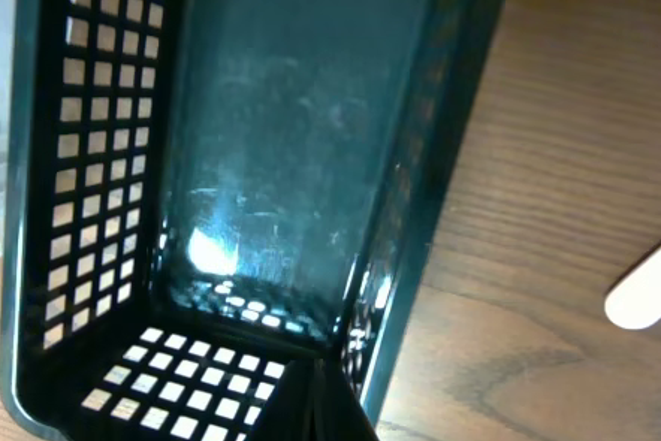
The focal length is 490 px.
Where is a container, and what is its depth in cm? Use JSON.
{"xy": [246, 84], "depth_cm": 21.5}
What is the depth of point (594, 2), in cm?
18.8
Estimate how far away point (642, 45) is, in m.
0.189
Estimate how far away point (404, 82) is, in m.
0.204
